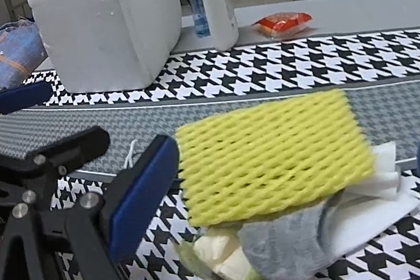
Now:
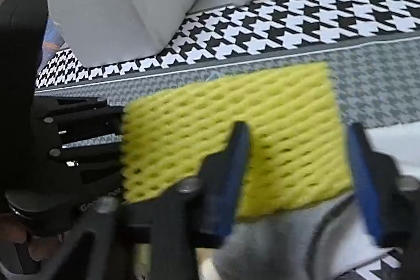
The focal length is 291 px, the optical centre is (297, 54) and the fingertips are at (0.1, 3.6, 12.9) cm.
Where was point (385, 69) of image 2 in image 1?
[353, 110]
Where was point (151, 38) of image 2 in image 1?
[143, 72]
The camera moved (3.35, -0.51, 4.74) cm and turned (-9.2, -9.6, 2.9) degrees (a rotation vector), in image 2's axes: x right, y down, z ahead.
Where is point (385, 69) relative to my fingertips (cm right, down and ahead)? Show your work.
In image 1: (353, 110)
Lens distortion: small
Without the rotation = (353, 110) rotated by (9.2, 9.6, -2.9) degrees = (406, 60)
Parallax in x = 406 - 385 = 21 px
Pixels from centre = 406 - 297 = 109 px
Depth = (focal length * move right - pixels from centre * move ahead) / parallax = (291 * 3.35 - 109 * 4.74) / 21 = (974.85 - 516.66) / 21 = 458.19 / 21 = 21.8 cm
Right of the camera: about 6.8 cm
Down from the camera: about 1.1 cm
Offset = (right, down, depth) - fingertips = (6.8, 1.1, 21.8) - (0.1, 3.6, 12.9) = (6.7, -2.5, 8.9) cm
Between the fingers? no
